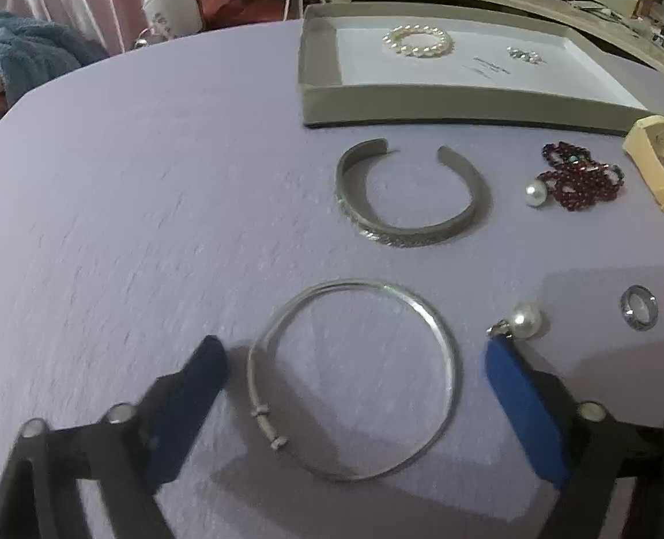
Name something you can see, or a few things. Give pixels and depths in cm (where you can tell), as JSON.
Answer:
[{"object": "thin silver bangle", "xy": [357, 382]}, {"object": "pearl earring", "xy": [522, 319], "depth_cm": 11.3}, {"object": "tray", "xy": [450, 101], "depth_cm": 17.6}, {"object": "pearl bracelet", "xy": [417, 41]}, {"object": "grey cuff", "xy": [411, 205], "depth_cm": 15.7}]

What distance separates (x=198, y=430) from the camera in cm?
9.1

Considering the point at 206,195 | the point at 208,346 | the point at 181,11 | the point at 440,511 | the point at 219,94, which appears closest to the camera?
the point at 440,511

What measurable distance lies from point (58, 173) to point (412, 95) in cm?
25.1

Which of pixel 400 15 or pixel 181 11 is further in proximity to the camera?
pixel 181 11

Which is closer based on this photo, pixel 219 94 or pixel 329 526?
pixel 329 526

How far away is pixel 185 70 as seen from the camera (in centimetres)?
26.3

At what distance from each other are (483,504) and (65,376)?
6.66 inches

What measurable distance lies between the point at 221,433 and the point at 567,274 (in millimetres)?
152

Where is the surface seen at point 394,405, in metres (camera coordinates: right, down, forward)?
(0.020, 0.045, 0.110)

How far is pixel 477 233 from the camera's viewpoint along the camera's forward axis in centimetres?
14.5

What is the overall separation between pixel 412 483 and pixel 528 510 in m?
0.042

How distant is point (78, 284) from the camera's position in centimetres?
14.3

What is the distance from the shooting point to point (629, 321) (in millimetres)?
114

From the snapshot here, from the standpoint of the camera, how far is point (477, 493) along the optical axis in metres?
0.090

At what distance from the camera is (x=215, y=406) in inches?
4.42

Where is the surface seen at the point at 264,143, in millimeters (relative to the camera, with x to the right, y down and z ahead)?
(-39, -71, 189)

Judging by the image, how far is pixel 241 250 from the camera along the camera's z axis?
14.8 cm
